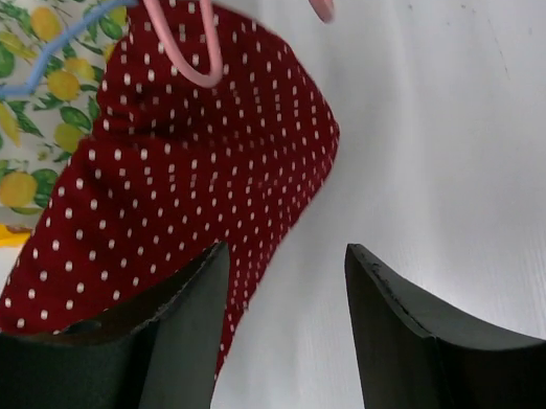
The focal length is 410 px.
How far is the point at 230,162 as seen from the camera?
10.86 inches

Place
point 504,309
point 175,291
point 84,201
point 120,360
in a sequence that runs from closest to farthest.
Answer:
point 120,360, point 175,291, point 84,201, point 504,309

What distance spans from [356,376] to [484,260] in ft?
0.59

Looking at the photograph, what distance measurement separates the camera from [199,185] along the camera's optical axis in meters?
0.27

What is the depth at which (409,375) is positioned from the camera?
0.08 meters

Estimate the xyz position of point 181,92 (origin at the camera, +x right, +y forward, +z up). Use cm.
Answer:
(-5.5, 25.0, 6.7)

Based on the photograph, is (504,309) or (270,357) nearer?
(504,309)

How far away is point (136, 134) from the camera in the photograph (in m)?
0.24

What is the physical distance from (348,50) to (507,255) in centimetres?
30.1

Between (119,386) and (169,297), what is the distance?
0.03 m

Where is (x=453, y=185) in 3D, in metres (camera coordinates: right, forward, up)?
(0.189, 0.425, 0.020)

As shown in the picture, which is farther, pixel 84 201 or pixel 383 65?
pixel 383 65

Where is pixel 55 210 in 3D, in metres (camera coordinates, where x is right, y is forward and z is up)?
(-0.120, 0.228, -0.003)

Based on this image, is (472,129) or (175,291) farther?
(472,129)

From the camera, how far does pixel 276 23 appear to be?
1.867 ft

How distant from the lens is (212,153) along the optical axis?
0.876ft

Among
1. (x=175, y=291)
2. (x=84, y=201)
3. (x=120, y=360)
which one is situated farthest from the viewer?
(x=84, y=201)

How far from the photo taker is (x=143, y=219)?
25.5cm

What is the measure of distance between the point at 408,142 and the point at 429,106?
0.05m

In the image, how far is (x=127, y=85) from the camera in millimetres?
233

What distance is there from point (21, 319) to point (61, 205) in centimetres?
6.7

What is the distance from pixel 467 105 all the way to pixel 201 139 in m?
0.31

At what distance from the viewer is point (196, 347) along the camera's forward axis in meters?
0.10
